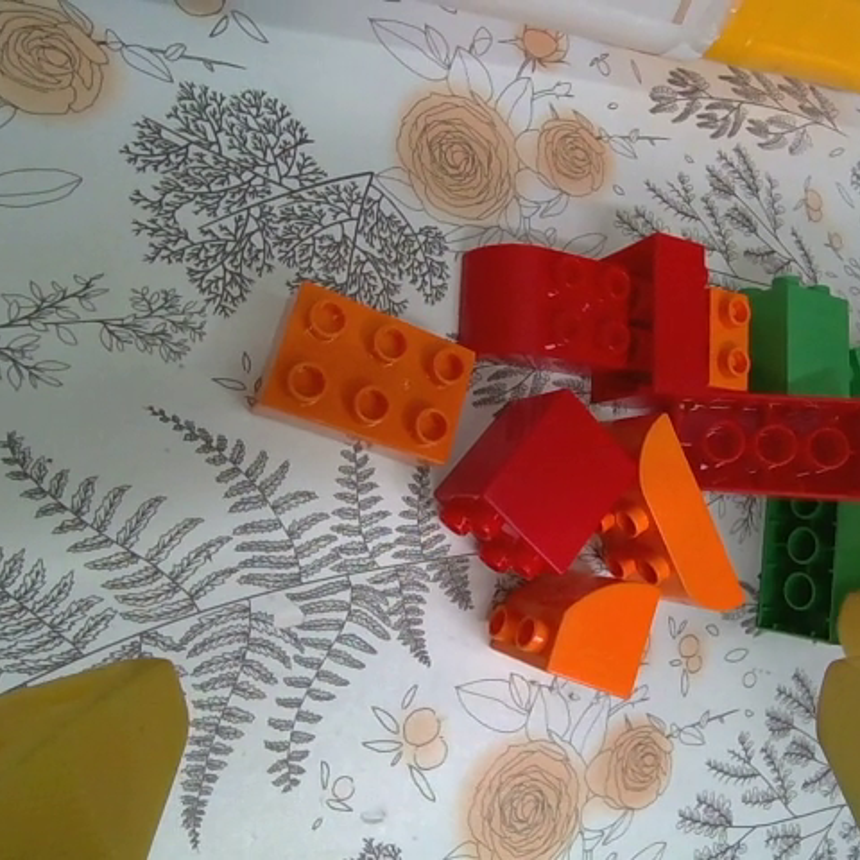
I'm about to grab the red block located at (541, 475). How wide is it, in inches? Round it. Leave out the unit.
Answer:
2
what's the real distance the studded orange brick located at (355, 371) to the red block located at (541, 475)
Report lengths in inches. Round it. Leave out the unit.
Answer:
2
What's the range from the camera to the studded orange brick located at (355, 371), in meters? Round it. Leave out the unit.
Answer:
0.17
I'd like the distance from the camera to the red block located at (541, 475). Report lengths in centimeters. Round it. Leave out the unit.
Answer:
18
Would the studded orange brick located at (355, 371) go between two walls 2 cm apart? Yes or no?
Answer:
No
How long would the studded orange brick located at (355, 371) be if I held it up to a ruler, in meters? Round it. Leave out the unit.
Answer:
0.05
